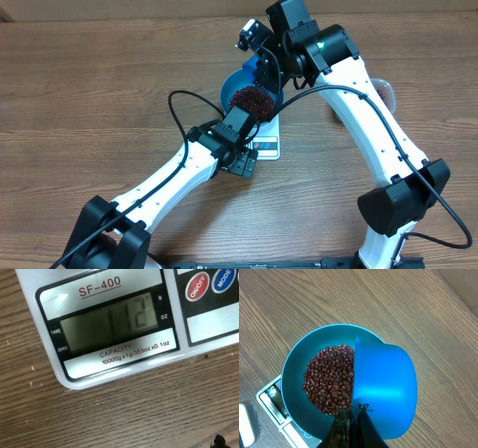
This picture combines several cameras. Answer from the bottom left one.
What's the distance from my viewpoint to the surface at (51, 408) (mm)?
158
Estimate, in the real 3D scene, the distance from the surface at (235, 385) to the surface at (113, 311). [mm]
97
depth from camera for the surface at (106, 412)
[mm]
161
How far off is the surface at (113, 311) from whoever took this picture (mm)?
133
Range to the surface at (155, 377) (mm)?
160
